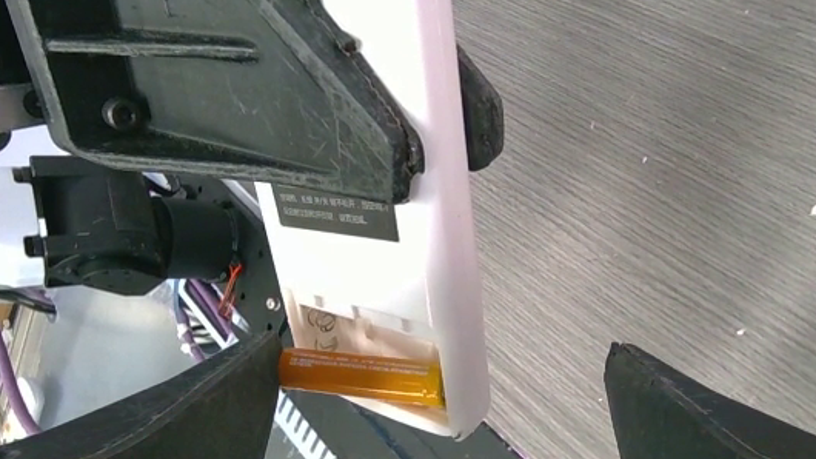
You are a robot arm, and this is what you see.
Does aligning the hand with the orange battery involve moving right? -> no
